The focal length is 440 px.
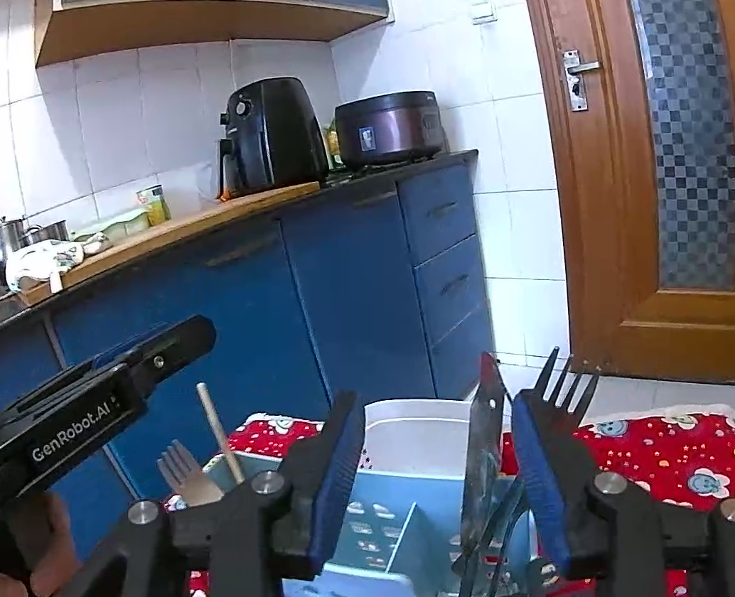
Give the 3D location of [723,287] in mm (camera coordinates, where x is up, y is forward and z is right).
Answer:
(28, 951, 1021)

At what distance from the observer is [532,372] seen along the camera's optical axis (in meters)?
1.465

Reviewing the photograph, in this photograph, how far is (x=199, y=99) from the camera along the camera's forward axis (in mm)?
1145

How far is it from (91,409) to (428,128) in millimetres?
1198

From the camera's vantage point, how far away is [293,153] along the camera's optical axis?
1.017 meters

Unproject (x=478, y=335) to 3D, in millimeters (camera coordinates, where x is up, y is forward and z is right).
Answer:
(-127, 1464, 381)

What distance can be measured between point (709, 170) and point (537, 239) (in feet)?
1.949

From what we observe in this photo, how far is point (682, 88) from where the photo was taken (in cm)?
83.1

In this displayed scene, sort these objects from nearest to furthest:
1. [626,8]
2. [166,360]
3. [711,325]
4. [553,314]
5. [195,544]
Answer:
[195,544] → [166,360] → [626,8] → [711,325] → [553,314]

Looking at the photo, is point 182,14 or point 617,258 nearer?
point 182,14

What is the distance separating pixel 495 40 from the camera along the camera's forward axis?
112.4 cm

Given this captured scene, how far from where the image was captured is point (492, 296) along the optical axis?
1501 mm

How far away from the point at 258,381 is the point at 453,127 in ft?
3.339

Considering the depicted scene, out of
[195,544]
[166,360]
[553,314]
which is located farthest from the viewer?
[553,314]

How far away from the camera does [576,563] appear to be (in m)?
0.061

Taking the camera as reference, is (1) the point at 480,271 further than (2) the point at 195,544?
Yes

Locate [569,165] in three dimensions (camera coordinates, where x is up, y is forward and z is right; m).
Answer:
(0.390, 1.123, 0.576)

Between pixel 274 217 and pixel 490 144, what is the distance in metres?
0.811

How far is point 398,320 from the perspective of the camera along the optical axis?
3.645 feet

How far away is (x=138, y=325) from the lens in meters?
0.612

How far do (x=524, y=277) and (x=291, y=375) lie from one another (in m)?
0.889

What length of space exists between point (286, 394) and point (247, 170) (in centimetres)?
54.7

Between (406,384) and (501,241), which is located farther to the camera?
(501,241)
